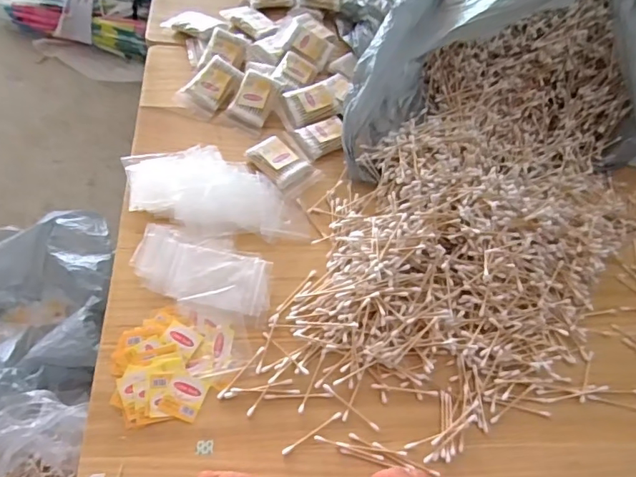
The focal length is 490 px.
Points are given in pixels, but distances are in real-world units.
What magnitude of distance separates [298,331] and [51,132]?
3.539 ft

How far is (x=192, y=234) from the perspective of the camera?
1.822 ft

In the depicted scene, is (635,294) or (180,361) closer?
(180,361)

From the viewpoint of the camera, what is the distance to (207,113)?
0.690 metres

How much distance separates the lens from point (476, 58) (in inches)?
29.26

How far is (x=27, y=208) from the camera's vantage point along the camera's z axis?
44.53 inches

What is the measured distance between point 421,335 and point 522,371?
4.40 inches

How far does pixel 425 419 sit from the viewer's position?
49.3 centimetres

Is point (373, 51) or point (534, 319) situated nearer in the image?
point (534, 319)

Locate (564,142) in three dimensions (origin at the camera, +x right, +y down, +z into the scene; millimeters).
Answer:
(341, -131, 711)

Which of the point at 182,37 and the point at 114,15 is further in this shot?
the point at 114,15

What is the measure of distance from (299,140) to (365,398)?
0.352 meters

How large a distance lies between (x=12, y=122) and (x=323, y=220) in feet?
3.518

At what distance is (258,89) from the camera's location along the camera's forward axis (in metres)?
0.688

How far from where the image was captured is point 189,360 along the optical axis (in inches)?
19.20

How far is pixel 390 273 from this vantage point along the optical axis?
1.771ft

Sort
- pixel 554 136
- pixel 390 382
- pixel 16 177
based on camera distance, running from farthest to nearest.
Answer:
pixel 16 177 → pixel 554 136 → pixel 390 382

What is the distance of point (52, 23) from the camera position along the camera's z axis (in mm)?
1462

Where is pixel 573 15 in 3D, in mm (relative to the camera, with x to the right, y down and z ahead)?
(360, -314, 737)

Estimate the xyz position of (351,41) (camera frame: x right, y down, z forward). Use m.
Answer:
(0.050, -0.303, 0.787)

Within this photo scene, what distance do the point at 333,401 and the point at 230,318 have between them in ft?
0.452

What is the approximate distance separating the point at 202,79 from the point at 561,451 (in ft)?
2.049

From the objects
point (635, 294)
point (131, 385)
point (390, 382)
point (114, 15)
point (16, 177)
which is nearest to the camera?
point (131, 385)
